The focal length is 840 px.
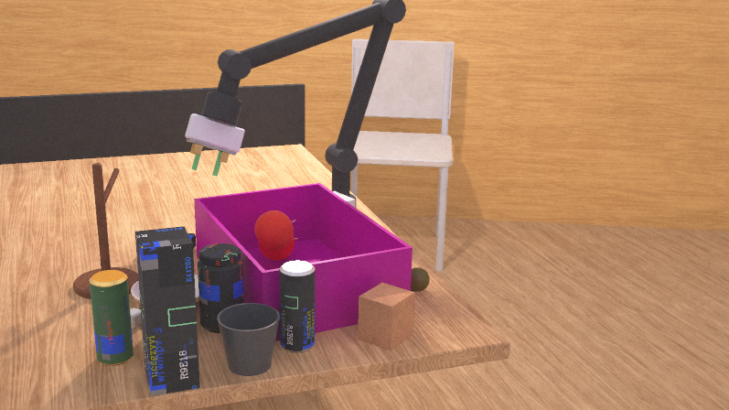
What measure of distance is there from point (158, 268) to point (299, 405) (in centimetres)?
139.4

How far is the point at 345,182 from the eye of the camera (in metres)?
1.85

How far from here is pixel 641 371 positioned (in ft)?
8.63

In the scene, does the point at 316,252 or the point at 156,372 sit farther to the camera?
the point at 316,252

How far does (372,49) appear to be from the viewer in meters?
1.79

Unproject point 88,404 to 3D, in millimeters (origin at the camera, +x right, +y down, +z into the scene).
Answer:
(-374, 271, 1125)

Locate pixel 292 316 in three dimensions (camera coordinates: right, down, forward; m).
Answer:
(-0.108, 0.167, 1.249)

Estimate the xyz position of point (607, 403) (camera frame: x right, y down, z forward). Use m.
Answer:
(0.712, 0.579, 2.450)

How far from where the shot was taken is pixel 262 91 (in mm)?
2352

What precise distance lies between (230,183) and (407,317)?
0.89m

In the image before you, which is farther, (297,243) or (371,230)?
(297,243)

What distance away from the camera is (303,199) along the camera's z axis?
5.504ft

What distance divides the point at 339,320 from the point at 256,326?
0.510 feet

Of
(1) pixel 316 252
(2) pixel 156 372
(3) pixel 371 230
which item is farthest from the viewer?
(1) pixel 316 252

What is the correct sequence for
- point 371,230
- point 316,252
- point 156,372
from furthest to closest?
point 316,252 > point 371,230 > point 156,372

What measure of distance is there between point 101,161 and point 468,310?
48.33 inches

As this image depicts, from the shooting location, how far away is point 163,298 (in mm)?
1110

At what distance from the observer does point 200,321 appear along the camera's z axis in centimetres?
133.8

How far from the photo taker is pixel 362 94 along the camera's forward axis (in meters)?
1.80

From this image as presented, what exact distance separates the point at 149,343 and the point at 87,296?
35.9cm

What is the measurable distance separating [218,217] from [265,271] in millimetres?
373

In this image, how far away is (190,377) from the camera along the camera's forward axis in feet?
3.81
